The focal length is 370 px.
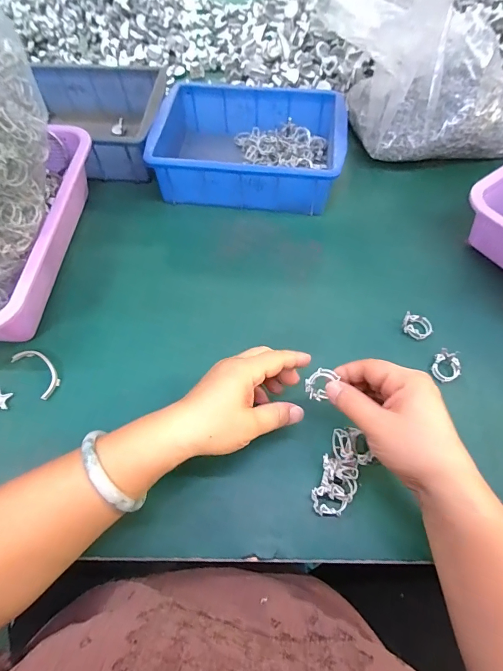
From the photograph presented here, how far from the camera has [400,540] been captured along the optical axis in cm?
30.5

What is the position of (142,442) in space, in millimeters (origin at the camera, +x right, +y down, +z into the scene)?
(-80, 78, 270)

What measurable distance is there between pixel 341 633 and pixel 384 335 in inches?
10.66

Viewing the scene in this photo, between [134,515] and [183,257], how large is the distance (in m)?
0.279

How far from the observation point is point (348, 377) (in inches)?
11.94

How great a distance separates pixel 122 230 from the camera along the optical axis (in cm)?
46.8

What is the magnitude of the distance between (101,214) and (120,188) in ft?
0.192

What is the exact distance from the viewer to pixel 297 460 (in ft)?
1.105

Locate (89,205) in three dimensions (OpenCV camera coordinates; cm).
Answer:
(-22.1, -17.7, 50.1)

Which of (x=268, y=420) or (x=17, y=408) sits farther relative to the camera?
(x=17, y=408)

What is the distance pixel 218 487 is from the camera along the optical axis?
0.330 meters

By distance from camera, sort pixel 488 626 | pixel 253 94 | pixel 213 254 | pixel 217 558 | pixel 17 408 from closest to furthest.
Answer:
pixel 488 626, pixel 217 558, pixel 17 408, pixel 213 254, pixel 253 94

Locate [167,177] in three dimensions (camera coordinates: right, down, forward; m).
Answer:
(-0.105, -0.198, 0.460)

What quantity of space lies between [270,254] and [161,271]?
0.434 ft

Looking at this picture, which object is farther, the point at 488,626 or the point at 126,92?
the point at 126,92

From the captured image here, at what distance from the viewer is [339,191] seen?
0.511 m

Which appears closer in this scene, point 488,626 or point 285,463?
point 488,626

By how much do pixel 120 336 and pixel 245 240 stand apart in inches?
7.52

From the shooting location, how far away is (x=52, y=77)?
54.8 centimetres

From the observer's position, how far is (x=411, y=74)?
456mm

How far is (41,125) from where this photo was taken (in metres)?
0.349

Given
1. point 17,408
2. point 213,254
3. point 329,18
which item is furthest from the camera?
point 329,18

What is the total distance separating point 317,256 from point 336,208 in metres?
0.088
